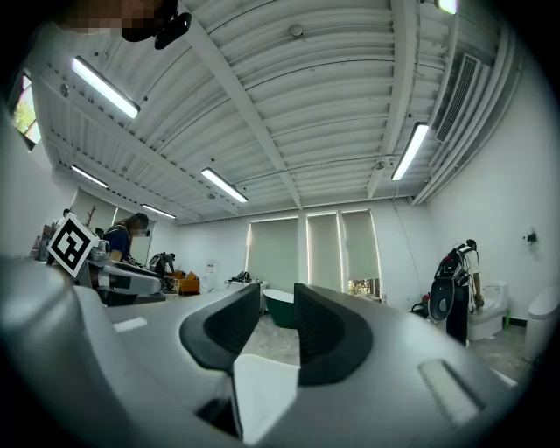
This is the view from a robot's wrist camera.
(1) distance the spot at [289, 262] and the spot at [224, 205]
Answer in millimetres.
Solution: ~2458 millimetres.
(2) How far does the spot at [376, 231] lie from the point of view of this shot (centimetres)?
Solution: ~277.0 centimetres.
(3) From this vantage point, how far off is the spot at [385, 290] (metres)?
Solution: ~2.230 metres.
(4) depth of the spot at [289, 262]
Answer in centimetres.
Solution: ~333.5 centimetres.
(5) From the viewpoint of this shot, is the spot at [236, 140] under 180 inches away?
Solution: Yes.
